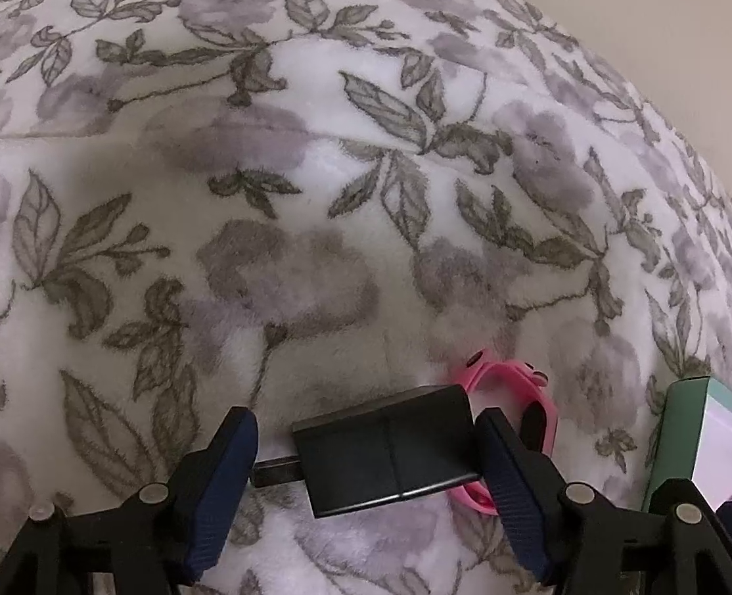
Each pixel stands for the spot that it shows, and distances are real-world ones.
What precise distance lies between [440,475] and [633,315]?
0.165m

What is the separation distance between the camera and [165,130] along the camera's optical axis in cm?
15.1

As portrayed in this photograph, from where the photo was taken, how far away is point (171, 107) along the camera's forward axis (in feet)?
0.509

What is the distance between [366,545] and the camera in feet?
0.429

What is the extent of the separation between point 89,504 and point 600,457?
22.8 cm

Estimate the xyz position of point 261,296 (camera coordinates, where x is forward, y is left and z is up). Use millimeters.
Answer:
(145, 38, 0)

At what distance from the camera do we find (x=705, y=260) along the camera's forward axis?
9.33 inches

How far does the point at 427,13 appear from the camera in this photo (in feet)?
0.716

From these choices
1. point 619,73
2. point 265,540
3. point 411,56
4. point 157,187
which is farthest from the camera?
point 619,73

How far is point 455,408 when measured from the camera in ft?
0.360

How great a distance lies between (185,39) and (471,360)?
0.212m

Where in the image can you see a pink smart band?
(503,385)

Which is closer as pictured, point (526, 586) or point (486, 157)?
point (526, 586)

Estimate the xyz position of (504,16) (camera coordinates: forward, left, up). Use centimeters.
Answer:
(24.3, -10.7, 21.8)

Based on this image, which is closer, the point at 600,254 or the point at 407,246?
the point at 407,246

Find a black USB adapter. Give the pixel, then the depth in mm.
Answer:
[388,461], 105 mm

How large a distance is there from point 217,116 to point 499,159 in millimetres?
139

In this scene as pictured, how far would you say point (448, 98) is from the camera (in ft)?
0.629

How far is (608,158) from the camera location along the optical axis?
0.220 m
